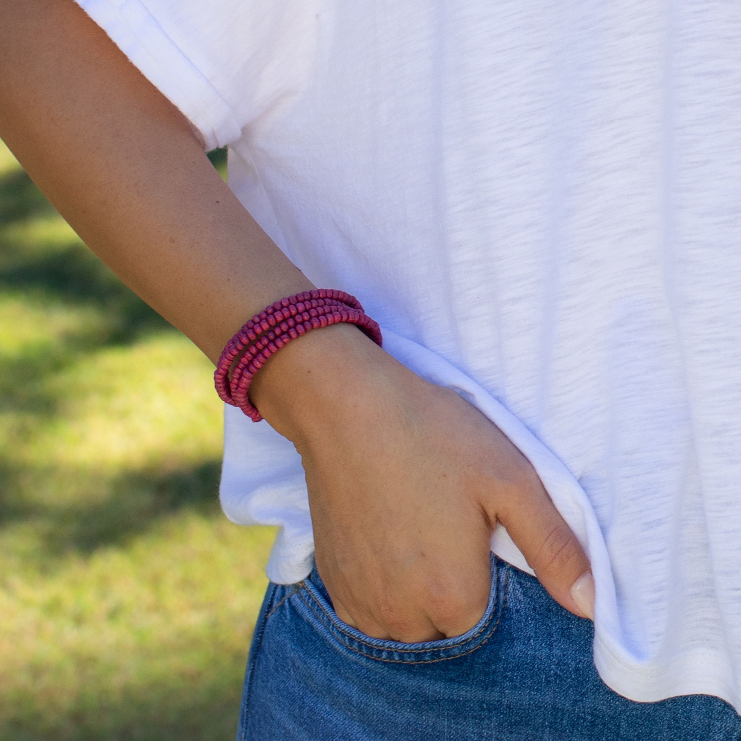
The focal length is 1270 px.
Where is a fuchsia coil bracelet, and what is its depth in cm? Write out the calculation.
Pixel: (281, 334)
Endpoints: (213, 380), (352, 295)
Size in the image = √((352 − 213)² + (380 − 295)²) = 163 px
Physical size ≈ 6.3 cm
Distance = focal length × physical size ÷ size in the image = 1270 × 6.3 ÷ 163 = 49.1 cm
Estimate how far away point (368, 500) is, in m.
0.490
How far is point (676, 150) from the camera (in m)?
0.449
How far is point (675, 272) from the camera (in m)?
0.452
